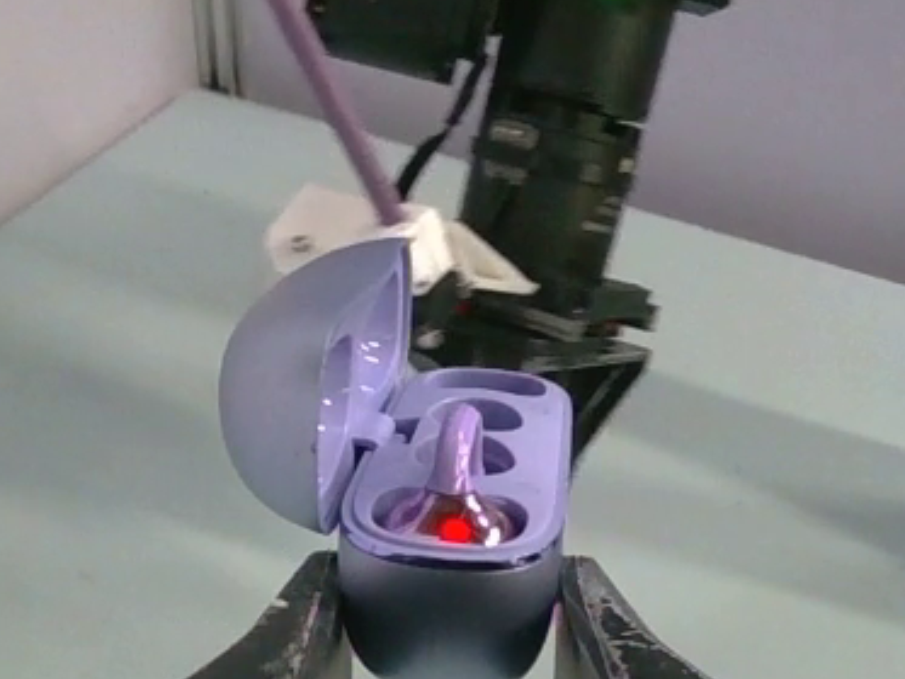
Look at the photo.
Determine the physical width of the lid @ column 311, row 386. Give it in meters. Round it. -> About 0.02m.
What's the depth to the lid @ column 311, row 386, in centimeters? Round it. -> That's 12cm.
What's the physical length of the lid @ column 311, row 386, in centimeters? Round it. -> Maybe 4cm.
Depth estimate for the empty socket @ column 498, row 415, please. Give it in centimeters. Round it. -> The empty socket @ column 498, row 415 sits about 14cm away.
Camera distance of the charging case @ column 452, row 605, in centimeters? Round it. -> 12cm from the camera.
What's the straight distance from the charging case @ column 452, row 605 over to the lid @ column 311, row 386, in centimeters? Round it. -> I get 3cm.
